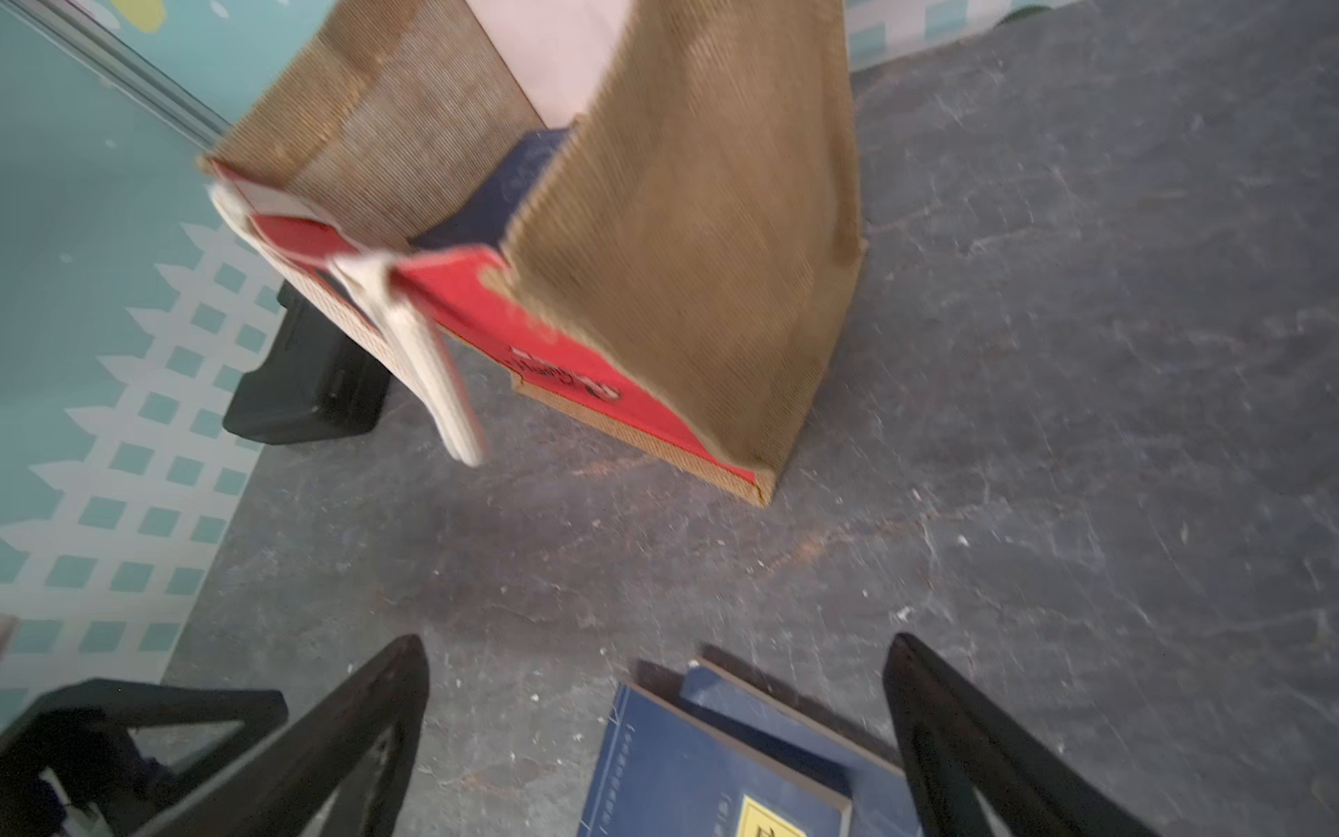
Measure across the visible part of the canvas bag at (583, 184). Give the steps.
Actual span: about 34.4 cm
Edge pixels: (272, 87), (858, 271)
Span in the image = sqrt((858 - 272)^2 + (271 - 87)^2) = 614 px
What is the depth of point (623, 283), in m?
0.136
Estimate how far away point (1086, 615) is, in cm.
21.7
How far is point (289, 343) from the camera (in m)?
0.530
